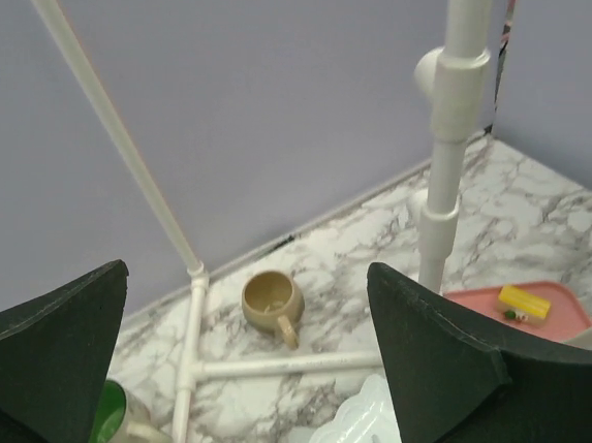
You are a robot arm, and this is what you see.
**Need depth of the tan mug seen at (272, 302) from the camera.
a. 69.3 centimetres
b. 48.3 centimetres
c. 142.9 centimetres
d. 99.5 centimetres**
a. 69.3 centimetres

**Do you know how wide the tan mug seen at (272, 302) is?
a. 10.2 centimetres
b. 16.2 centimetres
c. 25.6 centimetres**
a. 10.2 centimetres

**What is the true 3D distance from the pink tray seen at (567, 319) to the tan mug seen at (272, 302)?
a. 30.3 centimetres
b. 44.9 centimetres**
b. 44.9 centimetres

